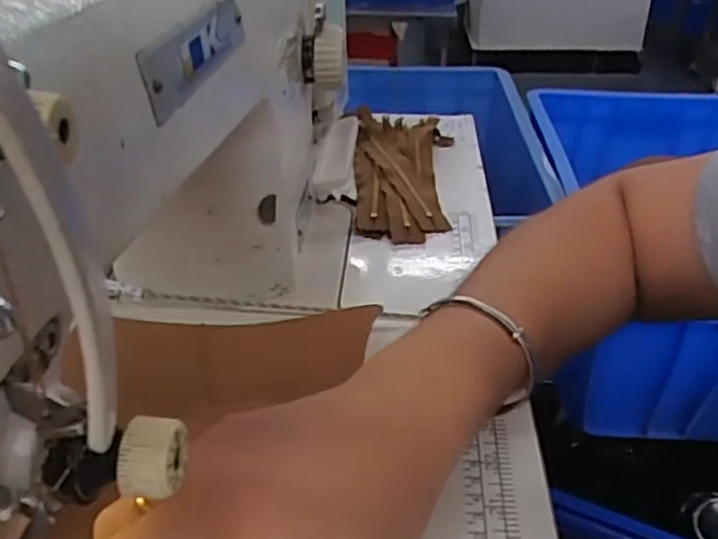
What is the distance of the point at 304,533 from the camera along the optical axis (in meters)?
0.217

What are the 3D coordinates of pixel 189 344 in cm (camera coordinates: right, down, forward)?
(-10.2, 4.5, 41.4)

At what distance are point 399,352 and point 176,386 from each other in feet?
0.584

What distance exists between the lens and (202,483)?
219mm

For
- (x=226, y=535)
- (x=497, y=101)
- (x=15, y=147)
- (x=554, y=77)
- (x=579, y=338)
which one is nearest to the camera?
(x=15, y=147)

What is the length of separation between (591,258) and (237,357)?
0.696 ft

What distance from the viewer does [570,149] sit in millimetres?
995

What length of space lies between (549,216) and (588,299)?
0.202ft

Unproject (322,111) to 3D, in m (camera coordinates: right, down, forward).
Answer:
(-0.028, -0.121, 0.521)

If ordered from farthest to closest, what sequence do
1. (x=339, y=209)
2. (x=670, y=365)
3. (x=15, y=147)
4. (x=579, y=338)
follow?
1. (x=670, y=365)
2. (x=339, y=209)
3. (x=579, y=338)
4. (x=15, y=147)

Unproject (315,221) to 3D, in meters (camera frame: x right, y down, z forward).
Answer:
(-0.033, -0.036, 0.516)

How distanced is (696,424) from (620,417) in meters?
0.073

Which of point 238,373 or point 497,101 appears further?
point 497,101

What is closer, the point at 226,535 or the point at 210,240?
the point at 226,535

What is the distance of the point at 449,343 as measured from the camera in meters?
0.290

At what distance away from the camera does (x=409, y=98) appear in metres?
1.073

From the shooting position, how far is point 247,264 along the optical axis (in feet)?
1.373

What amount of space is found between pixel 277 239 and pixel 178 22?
189 millimetres

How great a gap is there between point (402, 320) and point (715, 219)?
18.5 cm

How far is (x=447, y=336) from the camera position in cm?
29.4

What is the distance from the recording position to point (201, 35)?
10.32 inches

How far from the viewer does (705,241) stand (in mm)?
323

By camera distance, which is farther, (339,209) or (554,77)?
(554,77)
